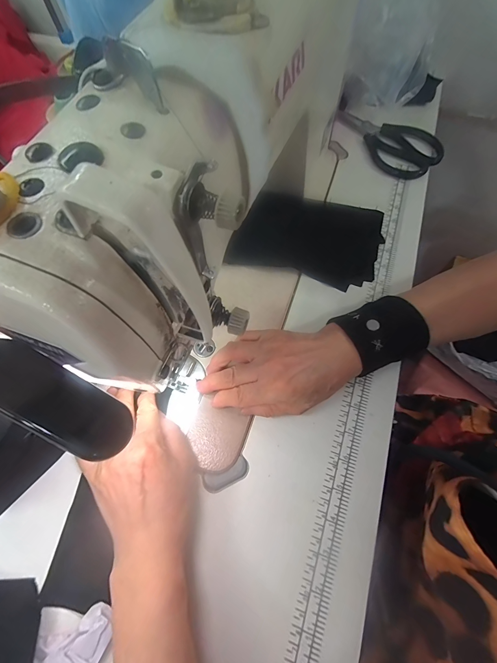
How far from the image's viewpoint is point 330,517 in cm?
26.0

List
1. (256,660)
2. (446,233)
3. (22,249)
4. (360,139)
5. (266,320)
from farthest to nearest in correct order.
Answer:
(446,233)
(360,139)
(266,320)
(256,660)
(22,249)

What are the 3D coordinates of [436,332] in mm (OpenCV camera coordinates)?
(187, 1, 297)

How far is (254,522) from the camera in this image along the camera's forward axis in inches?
10.15

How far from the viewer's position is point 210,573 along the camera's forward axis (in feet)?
0.79

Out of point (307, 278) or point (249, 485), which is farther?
point (307, 278)

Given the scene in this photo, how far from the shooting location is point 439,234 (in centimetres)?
73.0

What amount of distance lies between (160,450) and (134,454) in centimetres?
2.0

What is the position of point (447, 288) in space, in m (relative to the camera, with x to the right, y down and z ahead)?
(0.195, -0.042, 0.293)

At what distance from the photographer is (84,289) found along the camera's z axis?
4.13 inches

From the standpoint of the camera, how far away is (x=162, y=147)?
127 millimetres

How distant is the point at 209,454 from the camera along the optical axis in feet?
0.93

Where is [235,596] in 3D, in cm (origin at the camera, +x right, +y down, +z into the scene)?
(-1.0, 20.9, 23.5)

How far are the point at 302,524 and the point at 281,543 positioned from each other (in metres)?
0.02

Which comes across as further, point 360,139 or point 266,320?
point 360,139

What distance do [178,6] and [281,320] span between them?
254 millimetres

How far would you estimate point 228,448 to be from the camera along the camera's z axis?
284 millimetres

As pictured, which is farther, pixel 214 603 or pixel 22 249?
pixel 214 603

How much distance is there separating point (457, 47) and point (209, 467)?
82.9cm

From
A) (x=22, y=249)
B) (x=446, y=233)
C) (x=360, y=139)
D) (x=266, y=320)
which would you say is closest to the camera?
(x=22, y=249)

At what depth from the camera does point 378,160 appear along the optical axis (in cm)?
43.3

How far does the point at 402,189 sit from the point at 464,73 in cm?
47.7

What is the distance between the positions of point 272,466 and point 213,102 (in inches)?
10.78
